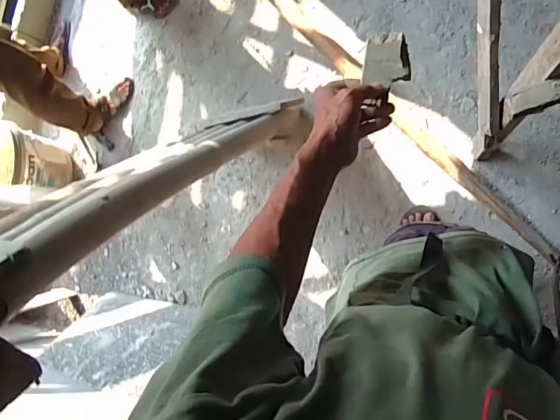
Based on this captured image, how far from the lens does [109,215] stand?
24.14 inches

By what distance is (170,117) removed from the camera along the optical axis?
1624 millimetres

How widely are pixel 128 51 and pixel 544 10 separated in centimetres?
154.4

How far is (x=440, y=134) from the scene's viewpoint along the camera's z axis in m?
1.29

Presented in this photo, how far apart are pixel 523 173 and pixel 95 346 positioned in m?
1.44

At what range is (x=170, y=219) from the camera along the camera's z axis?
160.7cm

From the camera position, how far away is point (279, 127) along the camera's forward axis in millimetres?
1199

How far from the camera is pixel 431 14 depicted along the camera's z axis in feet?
4.26

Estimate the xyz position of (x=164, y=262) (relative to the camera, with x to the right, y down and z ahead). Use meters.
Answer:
(-0.428, 0.191, 1.626)

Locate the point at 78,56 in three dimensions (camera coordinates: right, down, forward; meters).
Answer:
(-0.946, -0.612, 1.828)

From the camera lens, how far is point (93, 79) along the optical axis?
1.75 m

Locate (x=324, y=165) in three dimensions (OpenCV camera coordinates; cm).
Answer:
(5.0, -4.9, 51.4)

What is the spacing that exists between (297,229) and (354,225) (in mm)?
944

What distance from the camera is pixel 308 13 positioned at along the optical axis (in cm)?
143.5

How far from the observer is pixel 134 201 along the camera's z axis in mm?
645
